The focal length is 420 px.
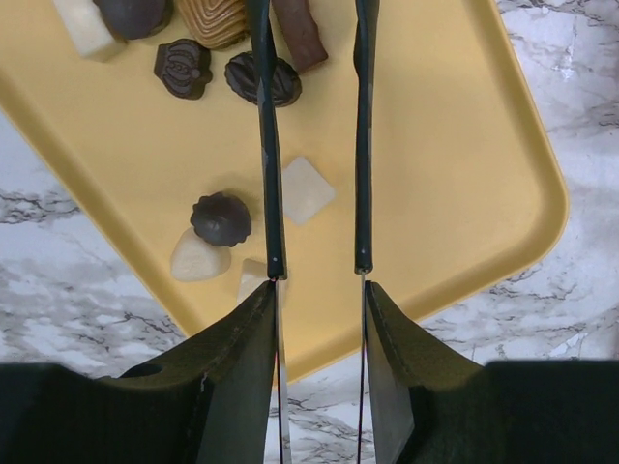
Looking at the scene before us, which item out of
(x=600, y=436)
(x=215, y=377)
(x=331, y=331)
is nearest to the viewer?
(x=600, y=436)

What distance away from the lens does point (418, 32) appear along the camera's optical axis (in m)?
0.196

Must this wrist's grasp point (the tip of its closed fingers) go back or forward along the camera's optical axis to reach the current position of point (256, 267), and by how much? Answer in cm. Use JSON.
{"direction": "forward", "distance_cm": 8.6}

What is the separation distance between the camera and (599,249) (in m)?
0.229

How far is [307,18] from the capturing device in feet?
0.589

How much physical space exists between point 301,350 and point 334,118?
0.457 ft

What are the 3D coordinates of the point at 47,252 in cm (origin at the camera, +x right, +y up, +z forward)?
(-14.7, -1.2, 24.7)

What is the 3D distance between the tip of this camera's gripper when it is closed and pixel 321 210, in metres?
0.086

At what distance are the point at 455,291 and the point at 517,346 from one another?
6.5 centimetres

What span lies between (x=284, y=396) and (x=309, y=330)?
0.055 m

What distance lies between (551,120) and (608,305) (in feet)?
0.404

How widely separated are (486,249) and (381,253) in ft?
0.195

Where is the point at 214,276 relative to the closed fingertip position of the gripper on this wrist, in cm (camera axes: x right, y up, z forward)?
(-5.5, -0.4, 8.0)

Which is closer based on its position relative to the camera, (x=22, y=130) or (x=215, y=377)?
(x=215, y=377)

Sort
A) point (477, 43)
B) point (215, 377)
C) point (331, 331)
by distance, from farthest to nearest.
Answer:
point (331, 331) > point (477, 43) > point (215, 377)

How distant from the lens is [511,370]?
32 millimetres

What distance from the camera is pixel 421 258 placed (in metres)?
0.235

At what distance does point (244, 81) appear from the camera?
0.193 meters

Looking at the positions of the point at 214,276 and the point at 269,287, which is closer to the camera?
the point at 269,287

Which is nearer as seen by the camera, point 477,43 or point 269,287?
point 269,287

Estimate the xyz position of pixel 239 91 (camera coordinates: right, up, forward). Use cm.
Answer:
(-3.2, 6.5, 19.5)

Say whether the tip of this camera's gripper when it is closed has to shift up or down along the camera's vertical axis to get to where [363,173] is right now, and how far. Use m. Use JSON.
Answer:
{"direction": "up", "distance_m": 0.041}

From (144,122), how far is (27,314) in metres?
0.143

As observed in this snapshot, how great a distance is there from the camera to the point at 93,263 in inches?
9.77

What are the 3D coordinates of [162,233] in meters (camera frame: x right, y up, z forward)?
(-0.081, -0.001, 0.237)

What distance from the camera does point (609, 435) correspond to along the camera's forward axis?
0.028 m

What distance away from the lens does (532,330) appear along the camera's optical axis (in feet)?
0.818
